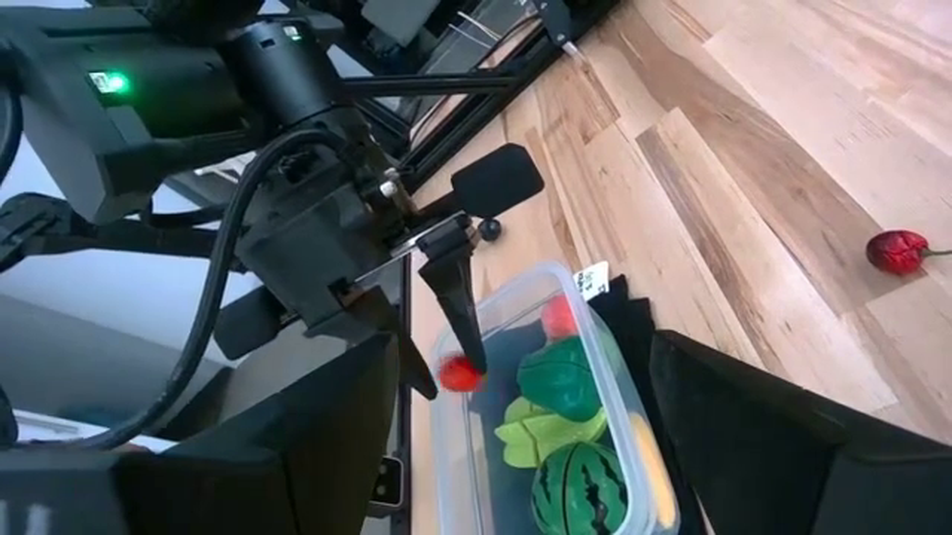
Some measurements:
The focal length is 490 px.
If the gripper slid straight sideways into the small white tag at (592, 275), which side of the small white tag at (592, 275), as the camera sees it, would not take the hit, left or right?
right

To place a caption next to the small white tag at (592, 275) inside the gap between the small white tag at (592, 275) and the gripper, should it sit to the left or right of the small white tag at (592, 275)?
left

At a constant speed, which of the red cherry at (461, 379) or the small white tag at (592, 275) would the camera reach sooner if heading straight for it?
the red cherry

